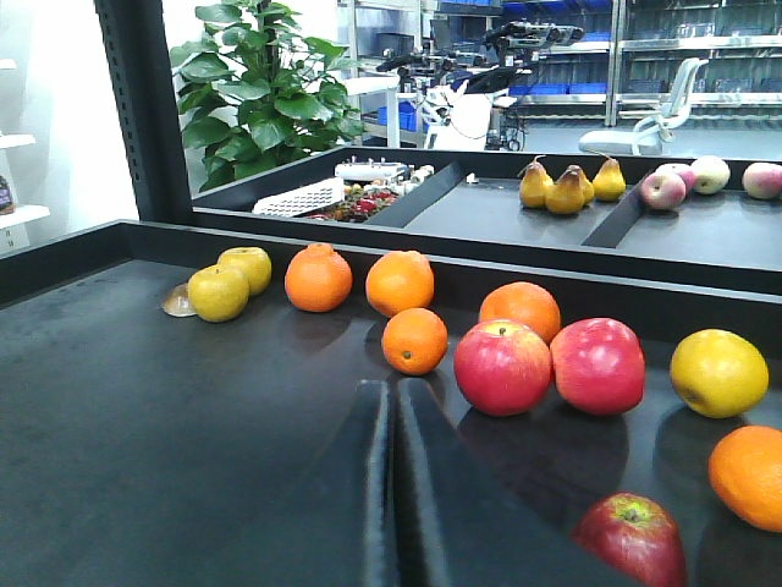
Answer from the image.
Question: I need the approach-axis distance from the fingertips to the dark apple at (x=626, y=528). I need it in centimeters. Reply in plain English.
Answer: Along where the gripper points, the separation between its tips and the dark apple at (x=626, y=528) is 18.0 cm.

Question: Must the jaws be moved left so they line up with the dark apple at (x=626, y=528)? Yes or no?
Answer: no

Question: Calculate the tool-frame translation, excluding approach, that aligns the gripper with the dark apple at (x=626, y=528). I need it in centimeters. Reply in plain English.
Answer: The sideways and vertical offset from the gripper's axis to the dark apple at (x=626, y=528) is 14.0 cm right and 19.9 cm down.

